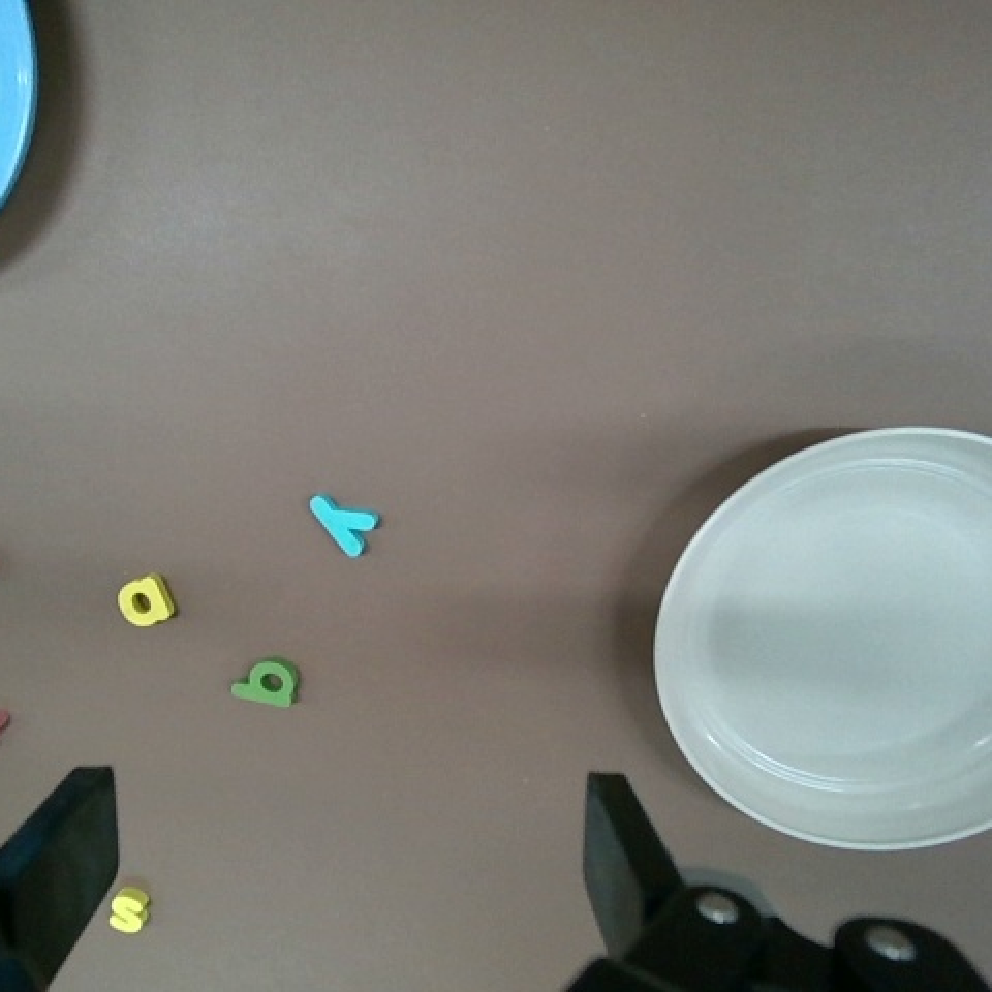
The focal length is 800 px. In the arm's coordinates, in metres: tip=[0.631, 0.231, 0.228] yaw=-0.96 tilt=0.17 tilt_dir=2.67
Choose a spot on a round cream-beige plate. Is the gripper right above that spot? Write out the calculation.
Round cream-beige plate: pixel (875, 637)
Where the gripper would land: (455, 529)
Error right in the image ≈ 0.194 m
Error up in the image ≈ -0.047 m
Image right, in the arm's axes = (cos(yaw), sin(yaw)) = (cos(-0.96), sin(-0.96)) = (0.574, -0.819)
Image up, in the arm's axes = (-sin(yaw), cos(yaw)) = (0.819, 0.574)
Move = error right · image right + error up · image up = 0.194 · (0.574, -0.819) + (-0.047) · (0.819, 0.574) = (0.073, -0.186) m
Goal = tip + move = (0.631, 0.231) + (0.073, -0.186) = (0.704, 0.045) m
Length of the move = √(0.073² + (-0.186)²) = 0.200 m
Lined up (within 0.02 m)? 0.200 ≥ 0.02, so no
